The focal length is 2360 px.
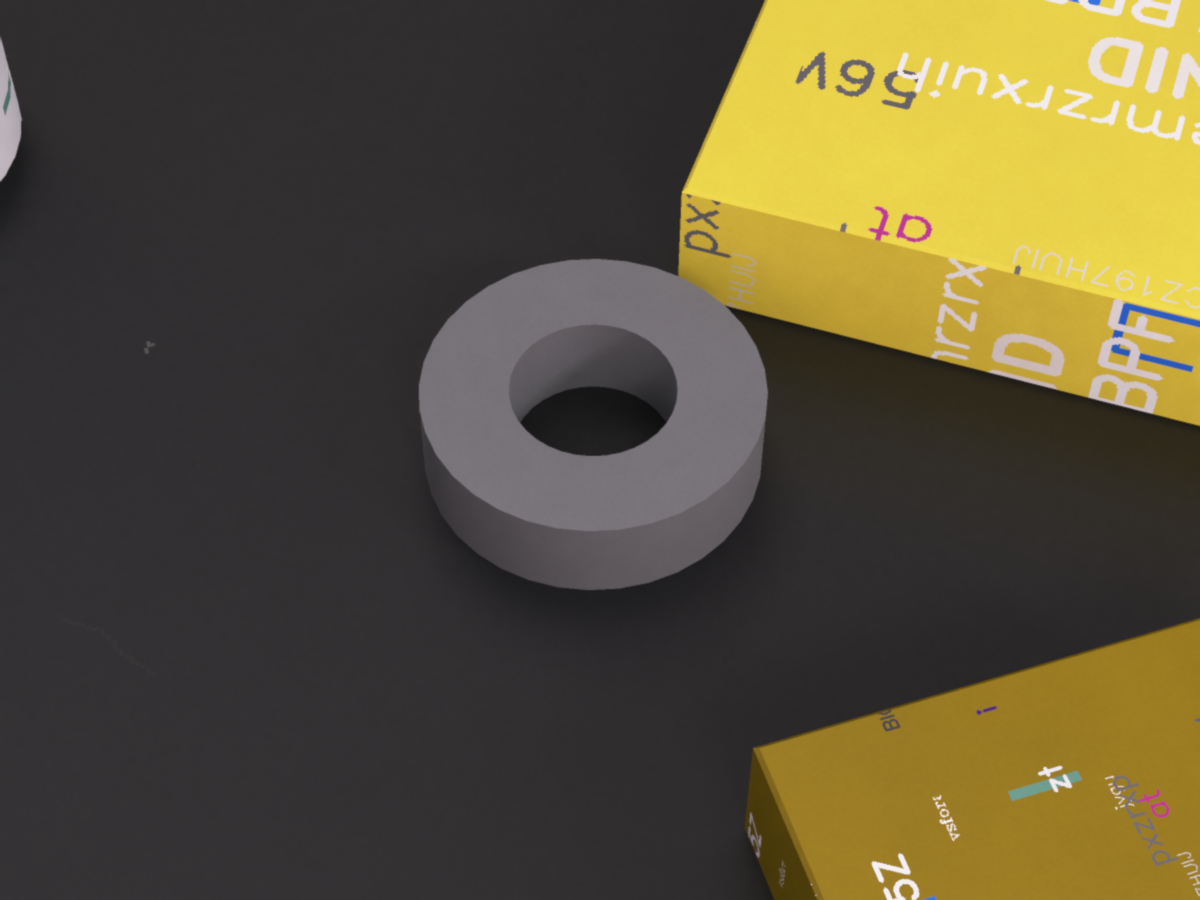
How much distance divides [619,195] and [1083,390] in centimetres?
10.7

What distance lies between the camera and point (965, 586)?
44.3 centimetres

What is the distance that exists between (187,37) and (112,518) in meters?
0.134

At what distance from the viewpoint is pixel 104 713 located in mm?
426

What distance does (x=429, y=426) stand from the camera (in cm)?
44.2

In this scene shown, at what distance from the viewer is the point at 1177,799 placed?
15.08 inches

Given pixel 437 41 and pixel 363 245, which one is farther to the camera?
pixel 437 41

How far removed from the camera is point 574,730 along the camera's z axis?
1.391 ft

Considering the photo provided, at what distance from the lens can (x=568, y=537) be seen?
43.0 cm

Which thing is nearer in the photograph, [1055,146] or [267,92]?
[1055,146]

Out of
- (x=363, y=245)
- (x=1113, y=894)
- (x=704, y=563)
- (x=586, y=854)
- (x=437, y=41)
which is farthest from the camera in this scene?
(x=437, y=41)

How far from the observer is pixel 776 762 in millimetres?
387

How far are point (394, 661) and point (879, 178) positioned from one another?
134 millimetres

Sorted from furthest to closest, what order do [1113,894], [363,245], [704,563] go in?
[363,245], [704,563], [1113,894]

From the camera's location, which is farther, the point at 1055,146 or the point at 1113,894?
the point at 1055,146

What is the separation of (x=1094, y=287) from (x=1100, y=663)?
8.3 cm

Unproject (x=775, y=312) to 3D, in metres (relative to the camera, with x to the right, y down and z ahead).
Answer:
(0.036, -0.028, 0.481)

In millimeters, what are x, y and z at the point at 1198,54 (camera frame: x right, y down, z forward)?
(123, -81, 485)

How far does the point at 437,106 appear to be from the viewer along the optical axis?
1.707ft

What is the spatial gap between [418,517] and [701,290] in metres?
0.071

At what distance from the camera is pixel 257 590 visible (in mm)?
442

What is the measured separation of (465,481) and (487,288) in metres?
0.047

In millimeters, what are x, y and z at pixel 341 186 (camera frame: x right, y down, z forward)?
(-55, -56, 506)
